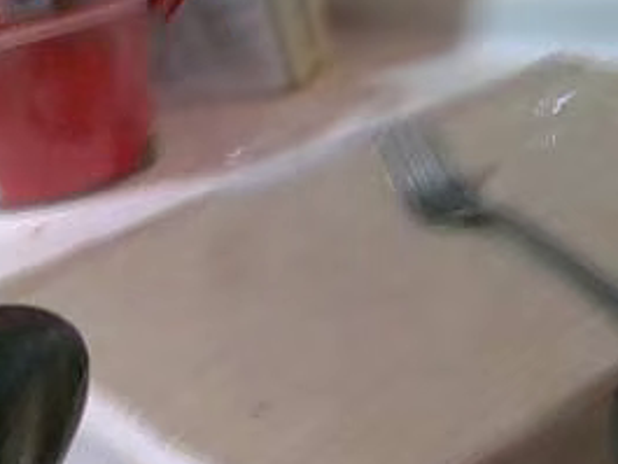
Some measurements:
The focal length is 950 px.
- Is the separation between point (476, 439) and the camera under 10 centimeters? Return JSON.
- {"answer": false}
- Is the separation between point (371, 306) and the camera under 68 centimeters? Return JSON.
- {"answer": true}
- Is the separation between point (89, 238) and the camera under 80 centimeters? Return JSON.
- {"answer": true}
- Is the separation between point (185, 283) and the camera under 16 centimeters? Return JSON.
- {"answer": false}
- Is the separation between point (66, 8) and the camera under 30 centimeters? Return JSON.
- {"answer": false}
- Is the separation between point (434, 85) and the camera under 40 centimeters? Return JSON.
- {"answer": false}
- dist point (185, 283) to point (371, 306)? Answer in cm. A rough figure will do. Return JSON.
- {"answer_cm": 8}
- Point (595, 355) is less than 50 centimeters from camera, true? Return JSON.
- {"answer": true}
